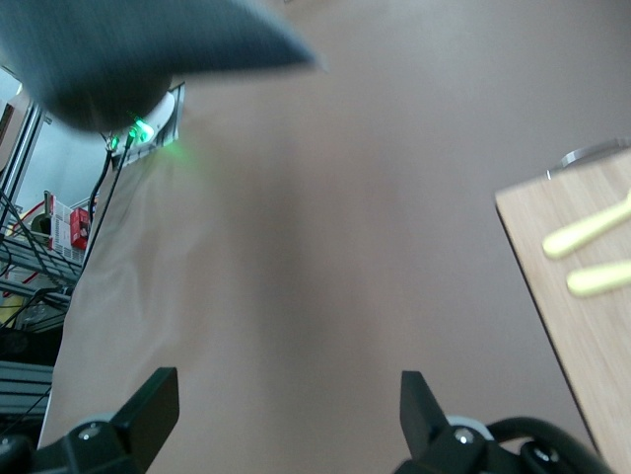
From where the camera sits, does the spot at pixel (240, 201) lie nearer than the spot at pixel (386, 386)? Yes or no?
No
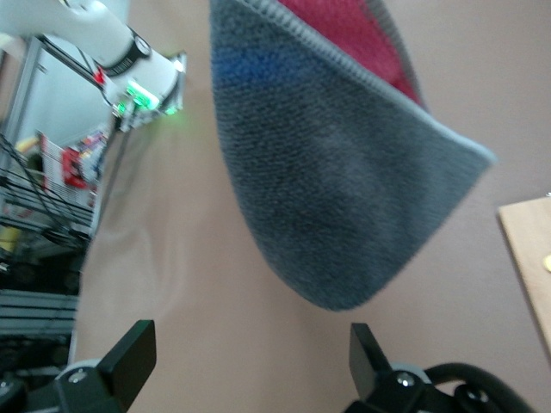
From where the camera sits, does the spot at pixel (351, 20) lie nearer than the spot at pixel (348, 321)? Yes or no?
Yes
